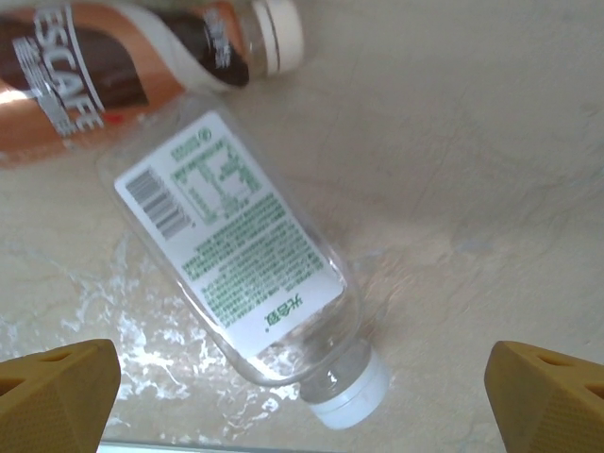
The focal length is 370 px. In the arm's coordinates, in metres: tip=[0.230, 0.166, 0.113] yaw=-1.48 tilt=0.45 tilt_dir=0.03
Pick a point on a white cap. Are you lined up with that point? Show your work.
White cap: pixel (344, 401)
Spot straight below the gripper: (299, 303)
Gap right in the image ~ 0.020 m
Gap up in the image ~ -0.042 m
Image right, in the arm's axes = (cos(yaw), sin(yaw)) = (cos(-1.48), sin(-1.48)) = (0.091, -0.996)
Image up, in the arm's axes = (-sin(yaw), cos(yaw)) = (0.996, 0.091)
Move = gap right * image right + gap up * image up = 0.020 * (0.091, -0.996) + (-0.042) * (0.996, 0.091) = (-0.040, -0.024) m
New position = tip + move = (0.230, 0.166) + (-0.040, -0.024) = (0.190, 0.142) m
Length of the move = sqrt((-0.040)**2 + (-0.024)**2) = 0.047 m
Lined up (within 0.02 m)? 0.047 >= 0.02, so no
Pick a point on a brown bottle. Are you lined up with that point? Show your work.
Brown bottle: pixel (113, 56)
Spot straight below the gripper: (299, 303)
Gap right in the image ~ -0.071 m
Gap up in the image ~ 0.097 m
Image right, in the arm's axes = (cos(yaw), sin(yaw)) = (cos(-1.48), sin(-1.48)) = (0.091, -0.996)
Image up, in the arm's axes = (-sin(yaw), cos(yaw)) = (0.996, 0.091)
Move = gap right * image right + gap up * image up = -0.071 * (0.091, -0.996) + 0.097 * (0.996, 0.091) = (0.090, 0.080) m
New position = tip + move = (0.230, 0.166) + (0.090, 0.080) = (0.320, 0.246) m
Length of the move = sqrt(0.090**2 + 0.080**2) = 0.120 m
Lined up (within 0.02 m)? 0.120 >= 0.02, so no
